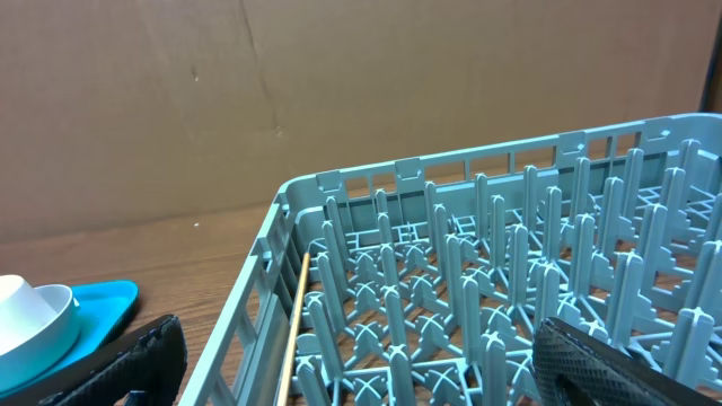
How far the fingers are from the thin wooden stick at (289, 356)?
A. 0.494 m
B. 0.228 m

B

